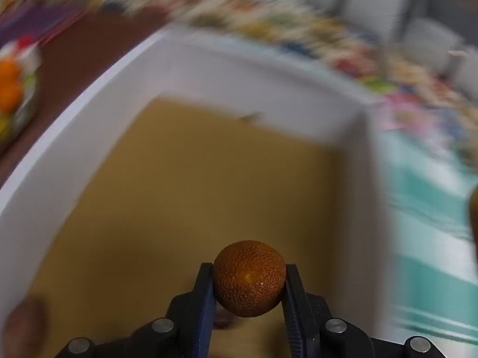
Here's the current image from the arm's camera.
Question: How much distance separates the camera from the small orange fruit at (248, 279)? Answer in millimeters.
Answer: 106 mm

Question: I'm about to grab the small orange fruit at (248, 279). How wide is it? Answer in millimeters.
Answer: 29 mm

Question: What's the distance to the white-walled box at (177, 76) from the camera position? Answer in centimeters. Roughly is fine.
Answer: 36 cm

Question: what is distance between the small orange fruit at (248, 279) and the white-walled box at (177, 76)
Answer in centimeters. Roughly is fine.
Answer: 34 cm

